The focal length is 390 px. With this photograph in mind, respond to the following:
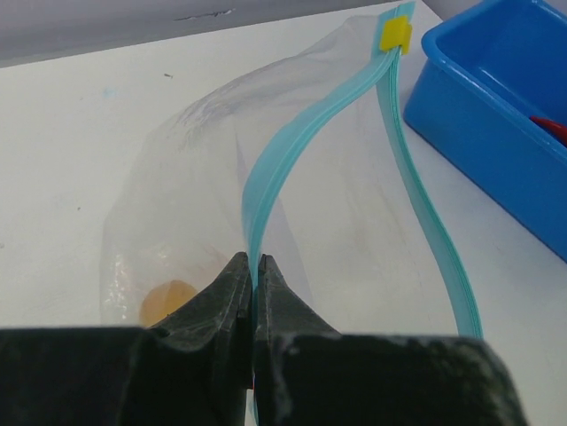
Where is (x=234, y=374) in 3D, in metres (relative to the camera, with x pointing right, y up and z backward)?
(-0.010, -0.034, -0.081)

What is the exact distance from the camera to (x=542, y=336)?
448 millimetres

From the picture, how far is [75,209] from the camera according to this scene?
38.6cm

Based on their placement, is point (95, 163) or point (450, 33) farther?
point (450, 33)

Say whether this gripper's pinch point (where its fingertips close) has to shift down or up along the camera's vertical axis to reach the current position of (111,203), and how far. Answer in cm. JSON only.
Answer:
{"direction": "up", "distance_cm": 2.8}

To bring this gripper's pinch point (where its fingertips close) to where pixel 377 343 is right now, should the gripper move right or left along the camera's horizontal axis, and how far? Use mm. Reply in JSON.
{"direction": "right", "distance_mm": 18}

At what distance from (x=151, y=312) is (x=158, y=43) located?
0.387 meters

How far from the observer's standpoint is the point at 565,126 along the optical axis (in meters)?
0.642

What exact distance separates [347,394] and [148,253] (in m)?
0.377

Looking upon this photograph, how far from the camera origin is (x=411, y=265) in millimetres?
450

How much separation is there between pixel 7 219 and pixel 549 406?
58.4 cm

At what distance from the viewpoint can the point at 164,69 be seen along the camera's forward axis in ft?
1.693

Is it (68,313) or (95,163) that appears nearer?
(68,313)

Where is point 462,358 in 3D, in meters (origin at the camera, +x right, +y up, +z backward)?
(0.015, -0.012, -0.033)

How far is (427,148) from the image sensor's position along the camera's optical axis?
56.6cm

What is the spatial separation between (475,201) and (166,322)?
1.765ft

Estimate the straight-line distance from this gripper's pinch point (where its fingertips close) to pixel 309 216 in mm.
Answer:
297

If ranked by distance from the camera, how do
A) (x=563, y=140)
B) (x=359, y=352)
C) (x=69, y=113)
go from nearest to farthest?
(x=359, y=352), (x=69, y=113), (x=563, y=140)

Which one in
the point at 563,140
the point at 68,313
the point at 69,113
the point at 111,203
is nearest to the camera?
the point at 68,313

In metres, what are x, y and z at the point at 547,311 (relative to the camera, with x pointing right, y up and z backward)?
(0.318, -0.118, -0.469)

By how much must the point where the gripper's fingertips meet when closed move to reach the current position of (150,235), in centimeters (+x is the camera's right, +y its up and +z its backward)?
(-12.7, -0.5, -24.1)

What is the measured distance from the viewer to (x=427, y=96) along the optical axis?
0.522 metres

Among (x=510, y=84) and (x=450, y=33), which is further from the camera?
(x=510, y=84)

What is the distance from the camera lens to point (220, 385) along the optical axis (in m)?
0.063

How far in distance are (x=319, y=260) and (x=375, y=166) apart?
14.5cm

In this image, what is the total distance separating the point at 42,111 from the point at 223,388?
480 millimetres

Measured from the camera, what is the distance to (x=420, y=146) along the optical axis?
56.4 cm
